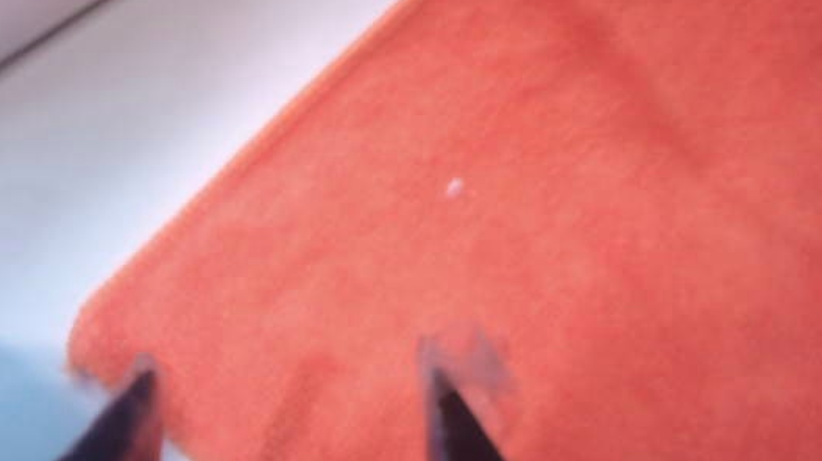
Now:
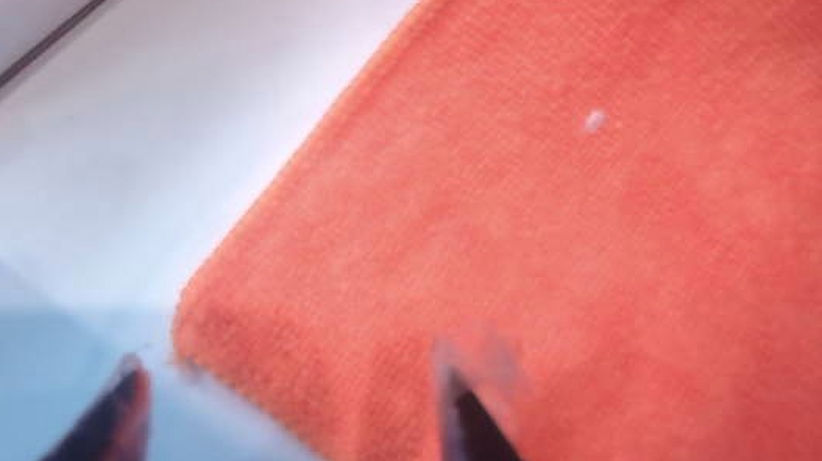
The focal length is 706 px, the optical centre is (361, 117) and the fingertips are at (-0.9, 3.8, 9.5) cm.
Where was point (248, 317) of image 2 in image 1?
[138, 334]
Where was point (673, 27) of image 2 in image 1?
[522, 117]
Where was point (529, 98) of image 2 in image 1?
[402, 164]
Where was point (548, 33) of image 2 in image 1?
[421, 112]
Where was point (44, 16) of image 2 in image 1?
out of view
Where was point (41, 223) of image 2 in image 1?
out of view
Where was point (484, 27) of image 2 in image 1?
[369, 102]
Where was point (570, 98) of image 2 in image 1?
[436, 167]
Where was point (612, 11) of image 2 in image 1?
[474, 100]
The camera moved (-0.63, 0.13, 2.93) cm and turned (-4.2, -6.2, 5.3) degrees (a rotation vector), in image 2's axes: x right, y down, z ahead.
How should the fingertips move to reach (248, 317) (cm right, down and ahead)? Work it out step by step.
In image 1: (138, 334)
Lens distortion: small
Without the rotation = (138, 334) rotated by (4.2, 6.2, -5.3) degrees = (241, 289)
Shift in y = 289 - 317 = -28 px
Pixels from centre = 289 - 117 = 172 px
Depth = (focal length * move down - pixels from centre * move ahead) / shift = (706 * 0.13 - 172 * 2.93) / (-28) = (91.78 - 503.96) / (-28) = -412.18 / (-28) = 14.7 cm
Right of the camera = (x - centre x) * depth / focal length = (248 - 361) * 14.7 / 706 = -2.4 cm
Down from the camera = (y - centre y) * depth / focal length = (317 - 117) * 14.7 / 706 = 4.2 cm
From the fingertips = (right, down, depth) - fingertips = (-2.4, 4.2, 14.7) - (-0.9, 3.8, 9.5) = (-1.5, 0.4, 5.2) cm
Between the fingers? no
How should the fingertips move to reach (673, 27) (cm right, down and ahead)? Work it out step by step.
In image 1: (522, 117)
Lens distortion: small
Without the rotation = (522, 117) rotated by (4.2, 6.2, -5.3) degrees = (602, 45)
Shift in x = 602 - 673 = -71 px
Pixels from centre = 602 - 361 = 241 px
Depth = (focal length * move right - pixels from centre * move ahead) / shift = (706 * (-0.63) - 241 * 2.93) / (-71) = (-444.78 - 706.13) / (-71) = -1150.91 / (-71) = 16.2 cm
Right of the camera = (x - centre x) * depth / focal length = (673 - 361) * 16.2 / 706 = 7.2 cm
Down from the camera = (y - centre y) * depth / focal length = (27 - 117) * 16.2 / 706 = -2.1 cm
From the fingertips = (right, down, depth) - fingertips = (7.2, -2.1, 16.2) - (-0.9, 3.8, 9.5) = (8.1, -5.9, 6.7) cm
Between the fingers? no
